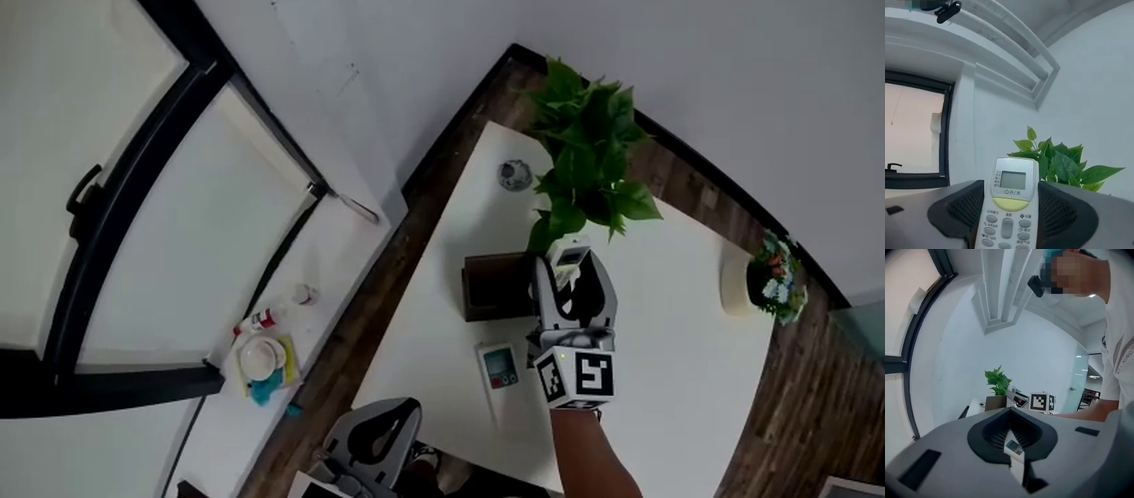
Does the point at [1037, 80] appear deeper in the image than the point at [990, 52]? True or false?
True
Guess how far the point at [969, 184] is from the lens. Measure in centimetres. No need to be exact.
7
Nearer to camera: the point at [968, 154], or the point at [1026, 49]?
point at [968, 154]
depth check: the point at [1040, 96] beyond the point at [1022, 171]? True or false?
True
